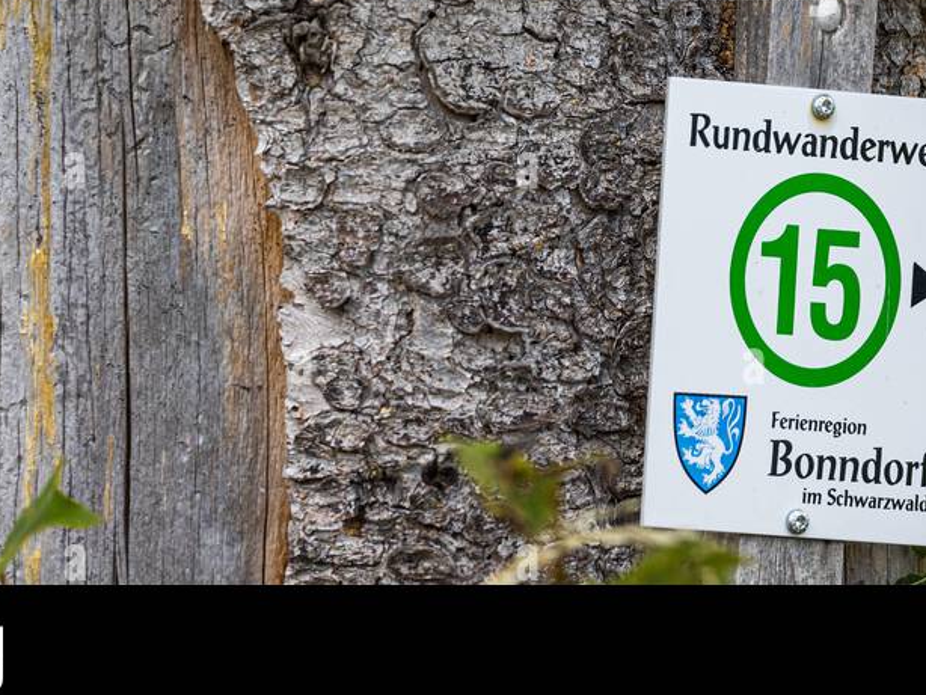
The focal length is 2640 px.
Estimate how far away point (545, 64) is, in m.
0.82
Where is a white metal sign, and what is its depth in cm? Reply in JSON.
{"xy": [807, 314], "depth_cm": 82.9}
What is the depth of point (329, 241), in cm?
79.8
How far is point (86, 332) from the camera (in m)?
0.81
